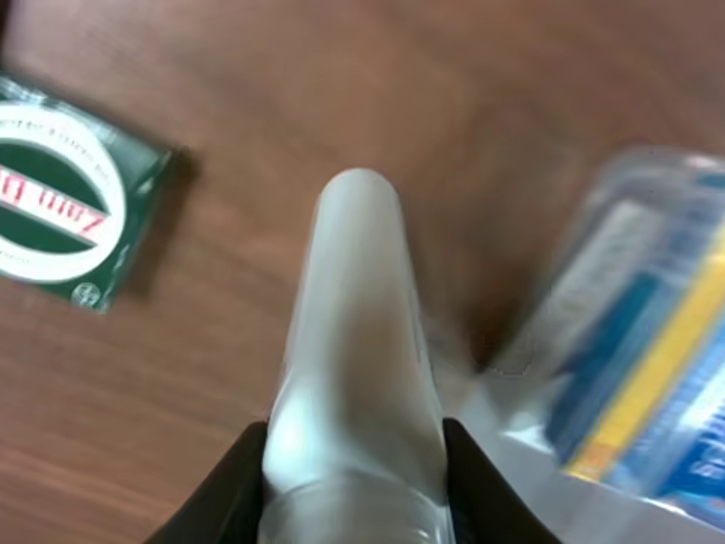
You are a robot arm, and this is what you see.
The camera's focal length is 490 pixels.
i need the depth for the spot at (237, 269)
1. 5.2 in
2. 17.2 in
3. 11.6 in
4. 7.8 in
4
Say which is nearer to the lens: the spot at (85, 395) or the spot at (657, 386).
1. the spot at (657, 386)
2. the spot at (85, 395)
1
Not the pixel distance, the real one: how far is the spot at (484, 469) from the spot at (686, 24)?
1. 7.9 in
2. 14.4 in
1
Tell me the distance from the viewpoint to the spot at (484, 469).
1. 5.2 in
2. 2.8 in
2
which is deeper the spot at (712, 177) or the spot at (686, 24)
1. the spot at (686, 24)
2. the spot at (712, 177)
1
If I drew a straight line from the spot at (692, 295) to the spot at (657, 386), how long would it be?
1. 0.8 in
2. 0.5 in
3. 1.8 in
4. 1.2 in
4
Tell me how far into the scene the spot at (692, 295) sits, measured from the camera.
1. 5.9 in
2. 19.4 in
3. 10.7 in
1
